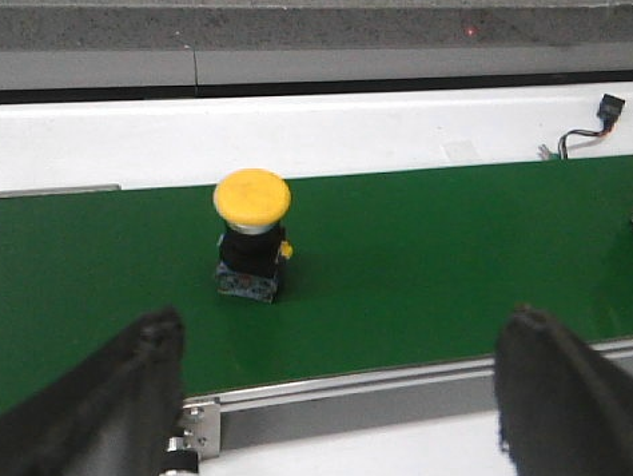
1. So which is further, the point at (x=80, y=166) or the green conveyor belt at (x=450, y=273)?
The point at (x=80, y=166).
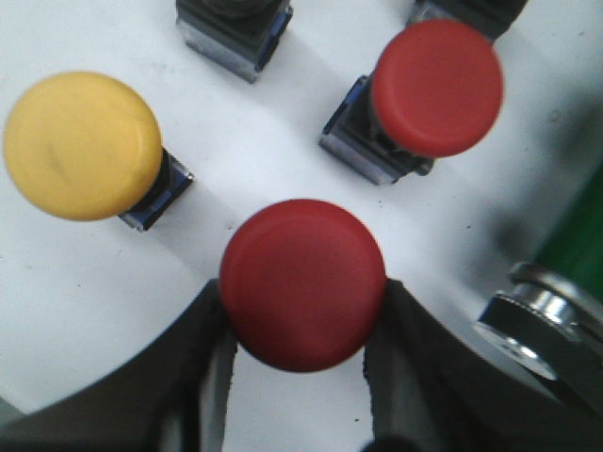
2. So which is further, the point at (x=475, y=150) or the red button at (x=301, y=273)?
The point at (x=475, y=150).
